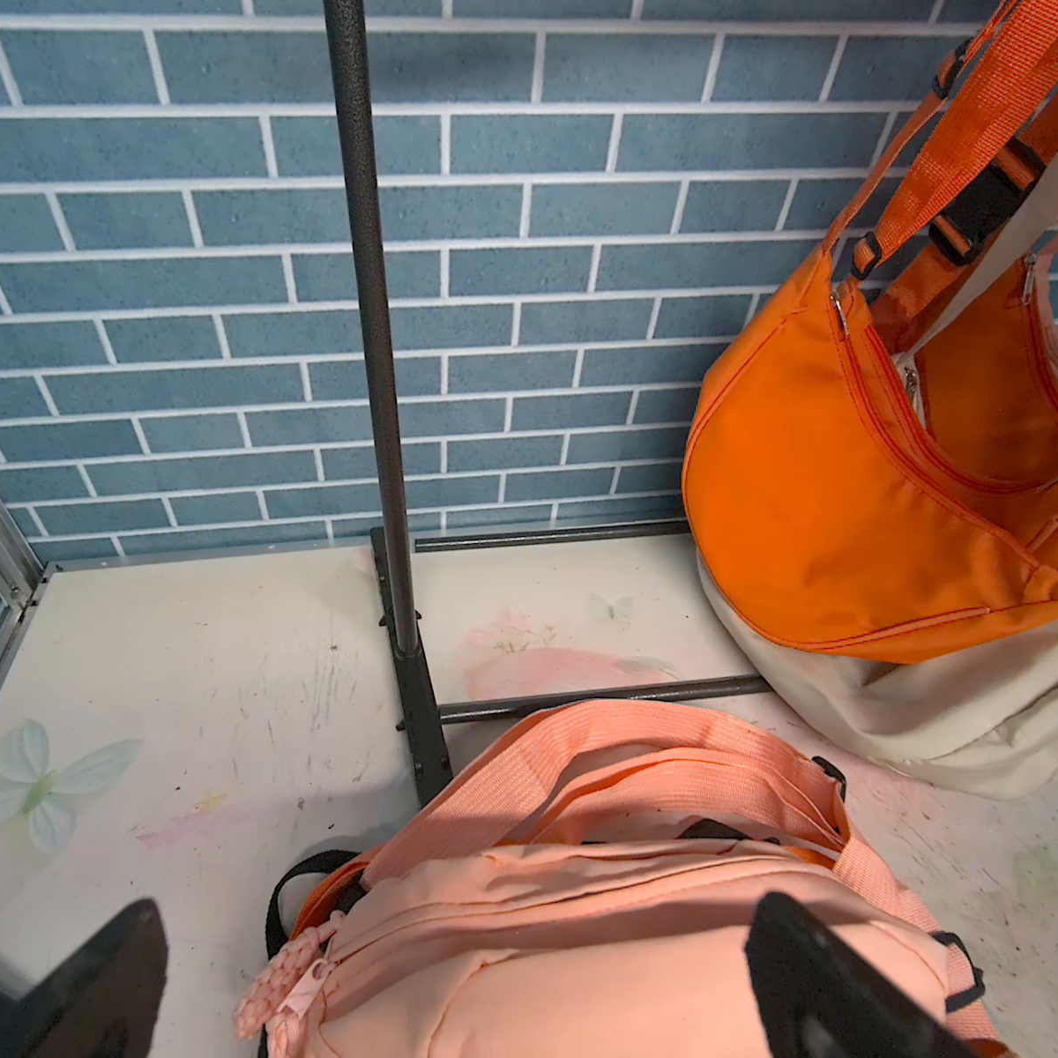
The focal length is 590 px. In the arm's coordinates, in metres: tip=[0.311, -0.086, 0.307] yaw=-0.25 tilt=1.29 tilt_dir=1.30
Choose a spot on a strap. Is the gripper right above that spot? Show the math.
Strap: at (326, 861)
Going straight down, the gripper lands: below the picture
Gap right in the picture ≈ -0.069 m
Gap up in the picture ≈ 0.125 m
Picture right, in the arm's axes = (cos(yaw), sin(yaw)) = (cos(-0.25), sin(-0.25)) = (0.969, -0.247)
Picture up, in the arm's axes = (-sin(yaw), cos(yaw)) = (0.247, 0.969)
Move = gap right × picture right + gap up × picture up = -0.069 × (0.969, -0.247) + 0.125 × (0.247, 0.969) = (-0.036, 0.138) m
Target = tip + move = (0.311, -0.086) + (-0.036, 0.138) = (0.275, 0.052) m
Length of the move = √((-0.036)² + 0.138²) = 0.143 m
Lined up (within 0.02 m)? 0.143 ≥ 0.02, so no
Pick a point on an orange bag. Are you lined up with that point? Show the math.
Orange bag: at (890, 531)
Going straight down, the gripper lands: below the picture
Gap right in the picture ≈ 0.307 m
Gap up in the picture ≈ 0.277 m
Picture right, in the arm's axes = (cos(yaw), sin(yaw)) = (cos(-0.25), sin(-0.25)) = (0.969, -0.247)
Picture up, in the arm's axes = (-sin(yaw), cos(yaw)) = (0.247, 0.969)
Move = gap right × picture right + gap up × picture up = 0.307 × (0.969, -0.247) + 0.277 × (0.247, 0.969) = (0.366, 0.193) m
Target = tip + move = (0.311, -0.086) + (0.366, 0.193) = (0.677, 0.107) m
Length of the move = √(0.366² + 0.193²) = 0.414 m
Lined up (within 0.02 m)? 0.414 ≥ 0.02, so no
